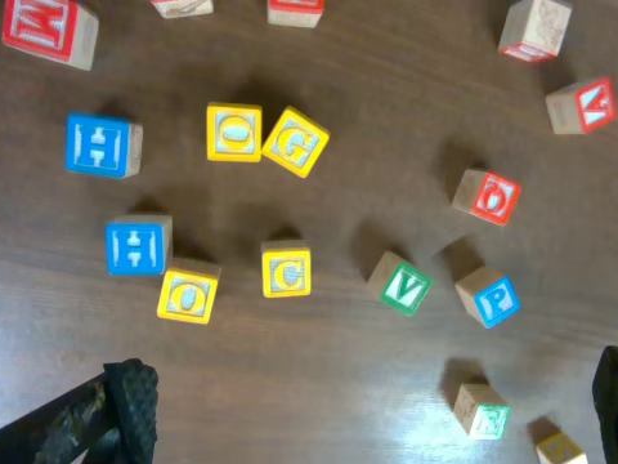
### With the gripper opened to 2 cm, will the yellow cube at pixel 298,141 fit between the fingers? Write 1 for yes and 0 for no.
0

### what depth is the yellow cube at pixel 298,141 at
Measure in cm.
around 25.0 cm

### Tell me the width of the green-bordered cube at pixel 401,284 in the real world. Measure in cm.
around 4.0 cm

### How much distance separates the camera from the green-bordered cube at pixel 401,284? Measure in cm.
around 28.7 cm

